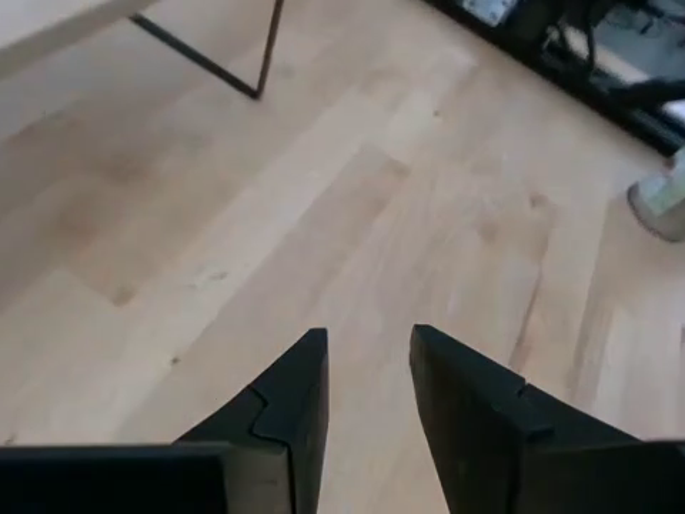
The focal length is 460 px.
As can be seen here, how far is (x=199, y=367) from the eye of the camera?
266mm

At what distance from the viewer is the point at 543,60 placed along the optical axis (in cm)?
58.4

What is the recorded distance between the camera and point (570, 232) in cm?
44.6

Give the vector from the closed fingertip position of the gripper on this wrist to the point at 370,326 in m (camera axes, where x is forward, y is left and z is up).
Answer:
(0.209, -0.013, -0.027)

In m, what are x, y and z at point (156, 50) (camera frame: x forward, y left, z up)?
(0.390, 0.160, 0.177)

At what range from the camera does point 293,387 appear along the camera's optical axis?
7.4cm

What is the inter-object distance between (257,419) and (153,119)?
0.342 m

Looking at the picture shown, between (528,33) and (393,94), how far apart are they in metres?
0.239

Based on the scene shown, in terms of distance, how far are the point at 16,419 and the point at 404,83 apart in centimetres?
43.6

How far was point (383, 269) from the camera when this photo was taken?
348 millimetres

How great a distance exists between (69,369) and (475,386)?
0.242 metres

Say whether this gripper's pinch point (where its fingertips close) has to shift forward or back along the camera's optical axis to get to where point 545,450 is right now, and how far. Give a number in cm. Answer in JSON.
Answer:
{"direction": "back", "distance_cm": 5.5}

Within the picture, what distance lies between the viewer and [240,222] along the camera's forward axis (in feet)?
1.076

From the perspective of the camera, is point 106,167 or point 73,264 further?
point 106,167

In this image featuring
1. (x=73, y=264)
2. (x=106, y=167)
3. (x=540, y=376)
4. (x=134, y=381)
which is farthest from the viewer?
(x=540, y=376)

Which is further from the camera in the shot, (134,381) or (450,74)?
(450,74)

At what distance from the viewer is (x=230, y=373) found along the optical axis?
10.63 inches

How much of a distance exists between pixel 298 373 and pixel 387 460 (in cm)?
22.2

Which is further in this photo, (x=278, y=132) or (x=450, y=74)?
(x=450, y=74)

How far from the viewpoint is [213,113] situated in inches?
14.70

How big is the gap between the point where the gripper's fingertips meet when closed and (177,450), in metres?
0.077

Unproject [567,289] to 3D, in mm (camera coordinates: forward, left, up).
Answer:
(403, -192, -28)

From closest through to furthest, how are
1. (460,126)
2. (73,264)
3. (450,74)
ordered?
(73,264), (460,126), (450,74)

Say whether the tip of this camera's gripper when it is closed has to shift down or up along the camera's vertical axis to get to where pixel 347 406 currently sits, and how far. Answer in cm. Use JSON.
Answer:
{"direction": "down", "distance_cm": 7.1}

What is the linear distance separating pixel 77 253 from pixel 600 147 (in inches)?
21.62

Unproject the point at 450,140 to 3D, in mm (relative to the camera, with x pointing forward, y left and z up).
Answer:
(459, -105, 114)

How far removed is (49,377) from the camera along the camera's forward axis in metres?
0.236
